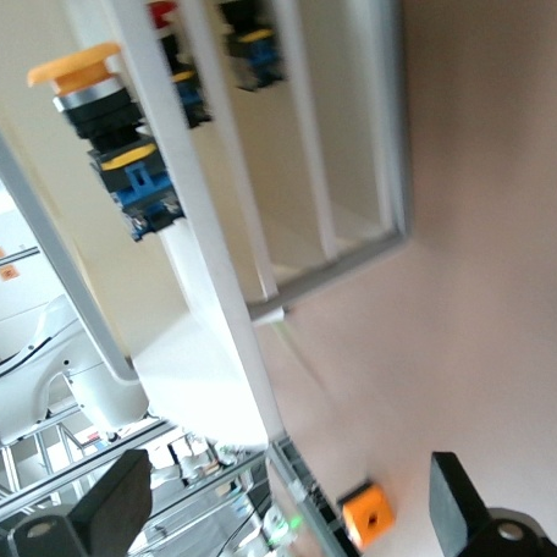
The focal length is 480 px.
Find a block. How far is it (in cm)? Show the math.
Position in the image: (367, 513)
Opposite edges: (351, 491), (380, 534)
Span in pixels = sqrt((380 - 351)**2 + (534 - 491)**2) = 52 px
Physical span ~ 9.5 cm
Distance = focal length * physical span / span in pixels = 480 * 9.5 / 52 = 87.7 cm
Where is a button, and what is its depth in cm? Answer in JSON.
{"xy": [86, 92], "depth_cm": 22.0}
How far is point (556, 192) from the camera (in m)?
0.298
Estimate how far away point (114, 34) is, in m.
0.163
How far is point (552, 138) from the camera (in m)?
0.285
